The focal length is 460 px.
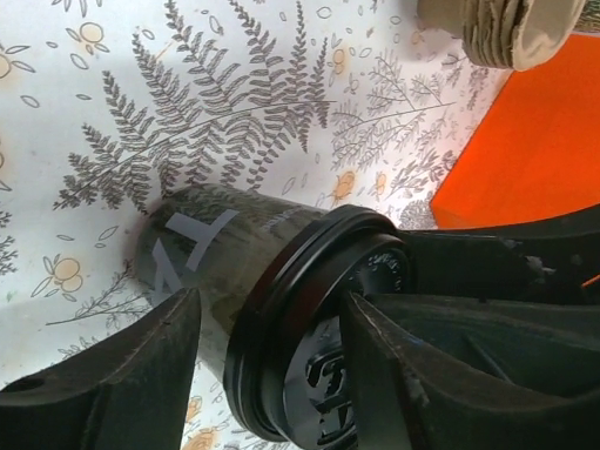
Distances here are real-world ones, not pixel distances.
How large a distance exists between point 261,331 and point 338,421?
0.189 feet

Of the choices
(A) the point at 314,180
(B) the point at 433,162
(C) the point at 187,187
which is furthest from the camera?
(B) the point at 433,162

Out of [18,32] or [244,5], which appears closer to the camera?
[18,32]

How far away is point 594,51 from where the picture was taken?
16.76 inches

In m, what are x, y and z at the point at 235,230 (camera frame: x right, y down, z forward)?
(-0.024, 0.002, 0.170)

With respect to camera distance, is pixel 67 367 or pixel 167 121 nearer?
pixel 67 367

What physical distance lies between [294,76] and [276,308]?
5.59 inches

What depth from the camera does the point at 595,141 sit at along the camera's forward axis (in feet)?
1.270

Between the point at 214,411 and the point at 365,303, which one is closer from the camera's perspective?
the point at 365,303

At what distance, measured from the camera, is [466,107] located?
402 millimetres

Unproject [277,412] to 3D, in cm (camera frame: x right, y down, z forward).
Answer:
(-0.7, 5.9, 14.3)

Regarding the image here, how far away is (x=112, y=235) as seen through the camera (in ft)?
0.628

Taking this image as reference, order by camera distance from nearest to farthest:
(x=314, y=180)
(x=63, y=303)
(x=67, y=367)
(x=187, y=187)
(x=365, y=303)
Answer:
(x=67, y=367)
(x=365, y=303)
(x=63, y=303)
(x=187, y=187)
(x=314, y=180)

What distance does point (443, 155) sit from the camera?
0.404 meters

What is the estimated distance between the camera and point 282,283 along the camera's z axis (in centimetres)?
13.9

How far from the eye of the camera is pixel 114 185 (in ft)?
0.605

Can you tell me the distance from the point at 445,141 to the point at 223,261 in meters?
0.289

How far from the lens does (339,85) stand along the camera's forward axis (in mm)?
267

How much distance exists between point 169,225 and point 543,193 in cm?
31.9

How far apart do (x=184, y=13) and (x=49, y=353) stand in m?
0.151

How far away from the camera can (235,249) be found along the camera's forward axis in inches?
6.45

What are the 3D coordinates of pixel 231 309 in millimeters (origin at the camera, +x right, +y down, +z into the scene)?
(-23, 29, 154)

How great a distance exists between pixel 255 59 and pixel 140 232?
0.313 ft
